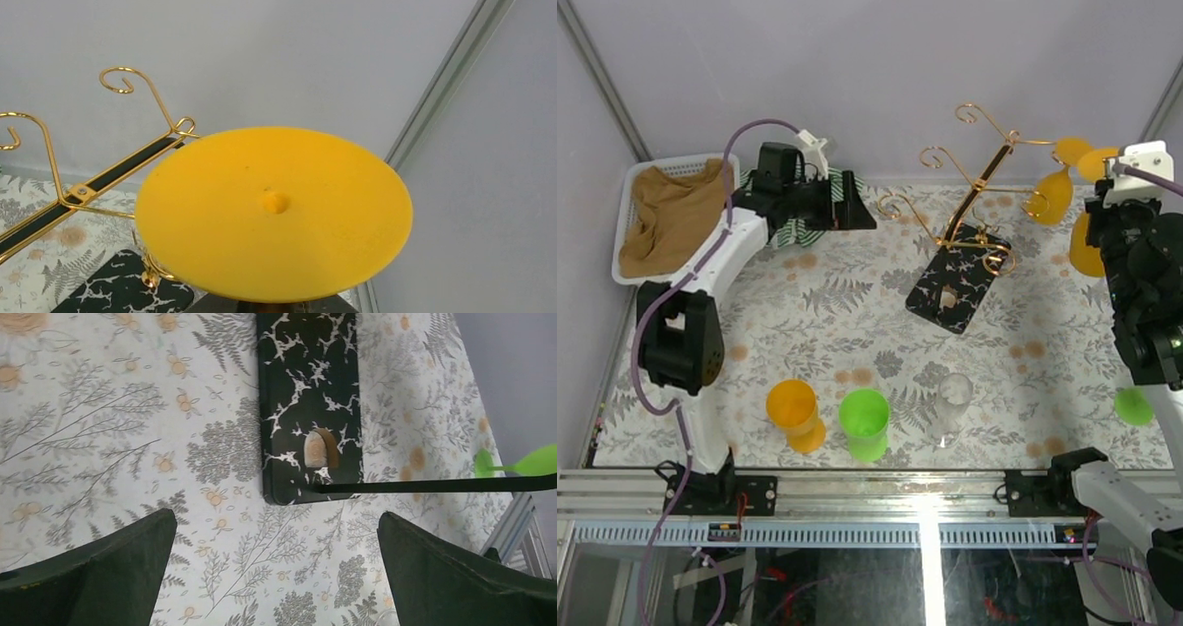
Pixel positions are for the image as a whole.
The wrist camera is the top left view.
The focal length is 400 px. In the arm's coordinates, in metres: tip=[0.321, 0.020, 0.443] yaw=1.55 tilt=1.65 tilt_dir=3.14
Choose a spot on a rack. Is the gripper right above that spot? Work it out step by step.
Rack: at (79, 197)
Spot straight below the gripper: (274, 253)
Gap right in the image ≈ -0.134 m
Gap up in the image ≈ 0.148 m
Image right, in the arm's axes = (cos(yaw), sin(yaw)) = (cos(1.55), sin(1.55)) = (0.021, 1.000)
Image up, in the arm's axes = (-sin(yaw), cos(yaw)) = (-1.000, 0.021)
Move = gap right × image right + gap up × image up = -0.134 × (0.021, 1.000) + 0.148 × (-1.000, 0.021) = (-0.151, -0.131) m
Target = tip + move = (0.321, 0.020) + (-0.151, -0.131) = (0.170, -0.111) m
Length of the move = √((-0.151)² + (-0.131)²) = 0.200 m
Lined up (within 0.02 m)? 0.200 ≥ 0.02, so no
